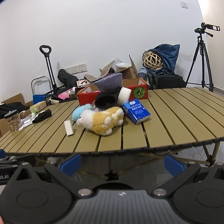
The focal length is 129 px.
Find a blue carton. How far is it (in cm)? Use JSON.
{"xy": [136, 111], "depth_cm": 37.5}
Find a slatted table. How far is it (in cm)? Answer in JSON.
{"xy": [183, 117], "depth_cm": 37.6}
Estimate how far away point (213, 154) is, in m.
0.389
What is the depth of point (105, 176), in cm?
43.4
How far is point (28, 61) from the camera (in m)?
1.105
